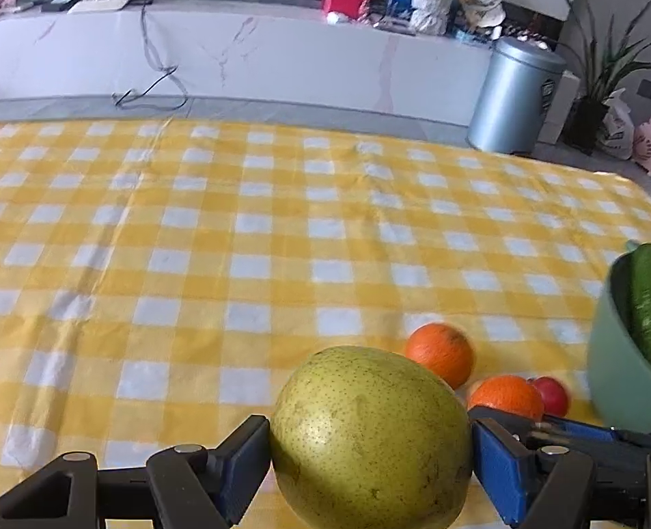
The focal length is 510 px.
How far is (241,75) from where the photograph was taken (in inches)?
65.70

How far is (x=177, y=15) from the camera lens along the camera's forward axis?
4.948 feet

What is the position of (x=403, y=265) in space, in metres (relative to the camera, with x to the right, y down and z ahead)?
(0.064, 0.001, 0.416)

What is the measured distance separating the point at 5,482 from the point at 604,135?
91.70 inches

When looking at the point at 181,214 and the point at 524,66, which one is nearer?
the point at 181,214

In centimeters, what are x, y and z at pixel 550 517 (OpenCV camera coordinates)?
(3.5, 4.0, 6.8)

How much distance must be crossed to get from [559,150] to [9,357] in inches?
81.02

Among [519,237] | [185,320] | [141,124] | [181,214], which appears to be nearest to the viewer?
[185,320]

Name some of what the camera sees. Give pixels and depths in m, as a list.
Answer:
- yellow checked tablecloth (169, 260): 0.379 m
- bowl (613, 355): 0.275 m
- green pear (374, 444): 0.119 m

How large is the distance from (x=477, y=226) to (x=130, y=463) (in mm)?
380

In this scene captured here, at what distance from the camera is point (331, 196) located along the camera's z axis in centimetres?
48.5

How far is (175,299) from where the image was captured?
1.140 feet

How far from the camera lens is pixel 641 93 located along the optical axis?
6.796 ft

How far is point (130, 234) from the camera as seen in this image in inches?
15.65

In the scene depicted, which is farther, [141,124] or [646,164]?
[646,164]

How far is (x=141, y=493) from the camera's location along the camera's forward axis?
89 millimetres

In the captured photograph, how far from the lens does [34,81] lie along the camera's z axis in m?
1.538

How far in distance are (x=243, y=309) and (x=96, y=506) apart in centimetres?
27.7
